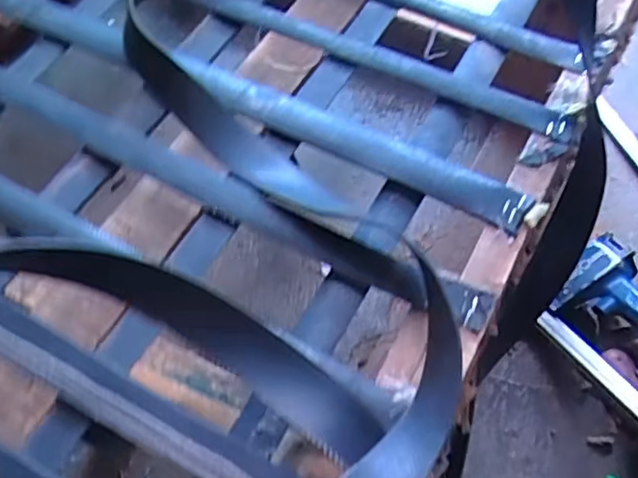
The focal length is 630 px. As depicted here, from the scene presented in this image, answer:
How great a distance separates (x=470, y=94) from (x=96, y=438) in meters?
0.308

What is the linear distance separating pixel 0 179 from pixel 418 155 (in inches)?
10.14

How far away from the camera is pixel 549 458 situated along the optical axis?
59.1 centimetres

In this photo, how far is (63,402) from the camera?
33.2cm

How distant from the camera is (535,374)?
62.5cm

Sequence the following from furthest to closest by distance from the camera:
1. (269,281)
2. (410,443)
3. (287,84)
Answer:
(269,281) → (287,84) → (410,443)

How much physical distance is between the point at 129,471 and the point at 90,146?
206 mm

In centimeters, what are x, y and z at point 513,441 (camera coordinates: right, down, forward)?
(18.9, 19.7, 59.9)

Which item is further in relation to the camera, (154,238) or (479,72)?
(154,238)

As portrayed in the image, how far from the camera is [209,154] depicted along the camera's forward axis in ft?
1.349

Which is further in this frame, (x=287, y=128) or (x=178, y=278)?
(x=287, y=128)

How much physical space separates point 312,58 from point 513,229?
28.8 cm

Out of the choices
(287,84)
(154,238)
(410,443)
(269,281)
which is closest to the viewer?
(410,443)

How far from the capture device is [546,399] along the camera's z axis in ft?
2.014

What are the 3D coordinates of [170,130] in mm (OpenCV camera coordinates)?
(-98, -72, 424)

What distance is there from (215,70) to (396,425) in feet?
0.897

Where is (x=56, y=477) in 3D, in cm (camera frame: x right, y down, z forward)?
(-12.8, 11.7, 31.7)

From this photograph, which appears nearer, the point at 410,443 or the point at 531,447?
the point at 410,443

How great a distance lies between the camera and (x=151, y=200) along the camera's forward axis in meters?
0.502

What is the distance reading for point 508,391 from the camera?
62.0 cm

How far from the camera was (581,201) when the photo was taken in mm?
414

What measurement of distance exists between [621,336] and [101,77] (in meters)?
0.535

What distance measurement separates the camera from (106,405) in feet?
1.078
